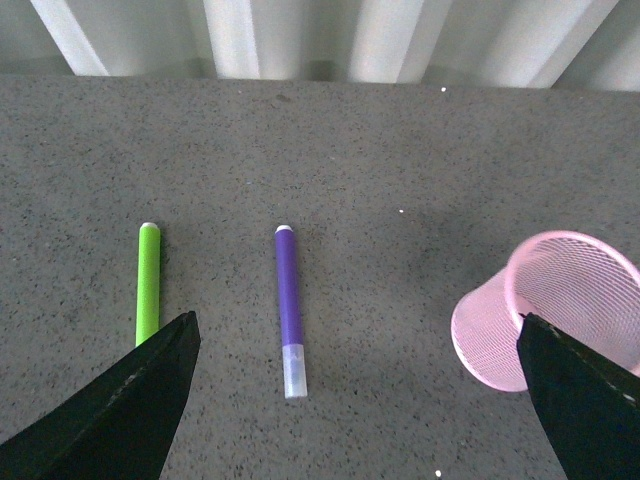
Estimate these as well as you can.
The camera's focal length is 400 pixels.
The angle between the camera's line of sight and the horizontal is 62°.
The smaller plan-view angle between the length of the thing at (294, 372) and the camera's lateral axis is 84°.
